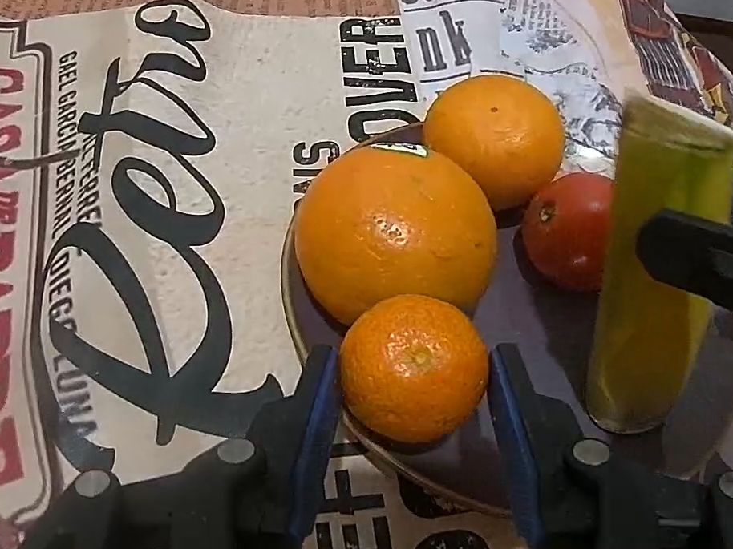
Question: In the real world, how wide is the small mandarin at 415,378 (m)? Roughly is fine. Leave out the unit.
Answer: 0.04

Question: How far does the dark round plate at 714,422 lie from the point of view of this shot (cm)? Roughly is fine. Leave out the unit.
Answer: 15

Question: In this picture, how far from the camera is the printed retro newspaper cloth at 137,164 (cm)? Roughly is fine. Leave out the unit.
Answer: 20

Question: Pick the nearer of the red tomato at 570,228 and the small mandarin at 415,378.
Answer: small mandarin

